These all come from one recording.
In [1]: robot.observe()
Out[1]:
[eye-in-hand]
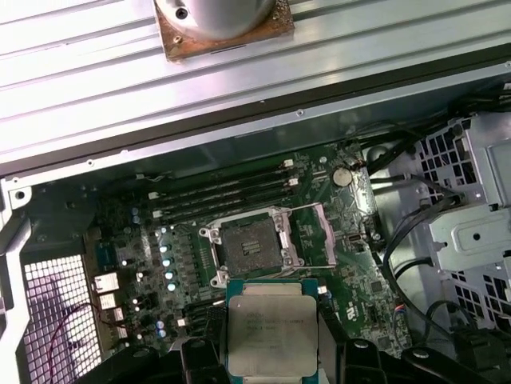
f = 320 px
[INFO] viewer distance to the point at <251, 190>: 34.6cm
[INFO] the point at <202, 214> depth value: 34.6cm
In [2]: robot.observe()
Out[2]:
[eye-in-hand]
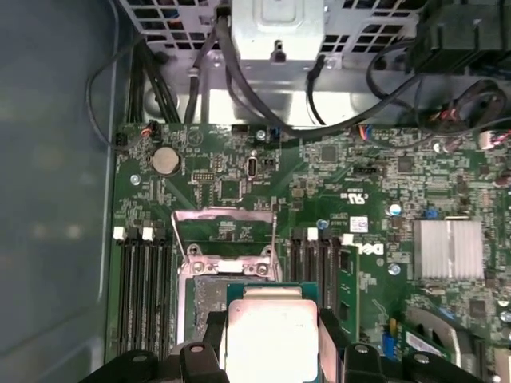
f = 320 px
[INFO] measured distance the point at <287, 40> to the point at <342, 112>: 10.9cm
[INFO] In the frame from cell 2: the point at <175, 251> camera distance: 23.4cm
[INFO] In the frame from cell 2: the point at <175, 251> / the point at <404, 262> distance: 17.0cm
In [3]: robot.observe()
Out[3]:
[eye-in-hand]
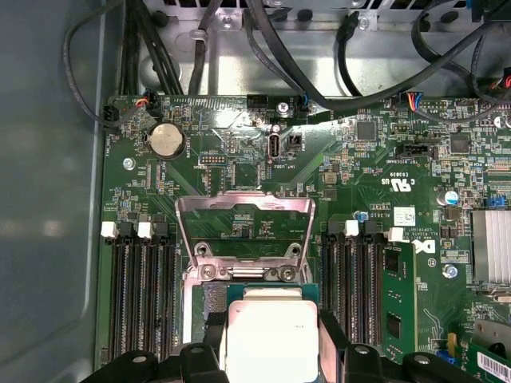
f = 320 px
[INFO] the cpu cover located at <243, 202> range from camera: 19.2cm
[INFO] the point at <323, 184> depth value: 19.3cm
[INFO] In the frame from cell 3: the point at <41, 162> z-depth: 14.4cm
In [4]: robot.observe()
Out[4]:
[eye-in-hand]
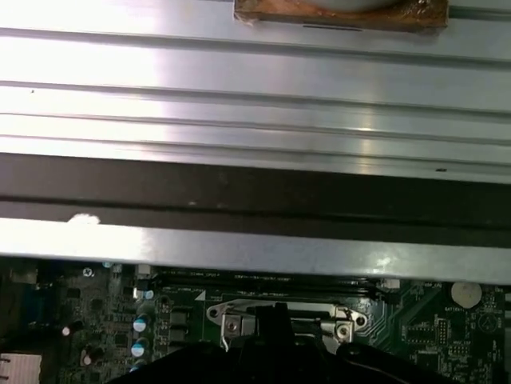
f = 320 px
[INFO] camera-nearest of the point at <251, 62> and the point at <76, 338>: The point at <76, 338>
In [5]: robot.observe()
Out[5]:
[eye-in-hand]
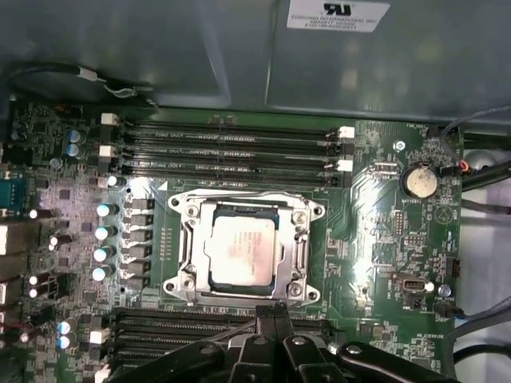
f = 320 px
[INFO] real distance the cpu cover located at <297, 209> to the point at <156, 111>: 11.3cm
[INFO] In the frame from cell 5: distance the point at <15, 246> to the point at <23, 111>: 9.0cm
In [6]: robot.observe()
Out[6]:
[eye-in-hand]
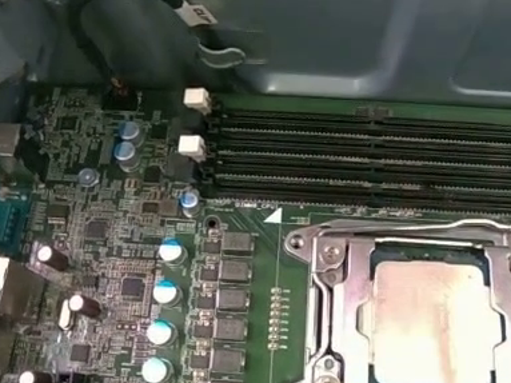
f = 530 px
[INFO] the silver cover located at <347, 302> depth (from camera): 18.1cm
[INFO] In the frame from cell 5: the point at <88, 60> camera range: 15.3cm
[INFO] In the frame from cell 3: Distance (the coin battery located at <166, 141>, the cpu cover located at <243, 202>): 6.0cm
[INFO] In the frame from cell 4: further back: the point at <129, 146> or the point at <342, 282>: The point at <129, 146>
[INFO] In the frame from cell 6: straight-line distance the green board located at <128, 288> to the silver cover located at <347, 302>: 7.8cm
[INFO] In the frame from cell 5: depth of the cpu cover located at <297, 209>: 20.5cm
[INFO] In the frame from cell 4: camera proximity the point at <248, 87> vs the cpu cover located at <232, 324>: The cpu cover located at <232, 324>
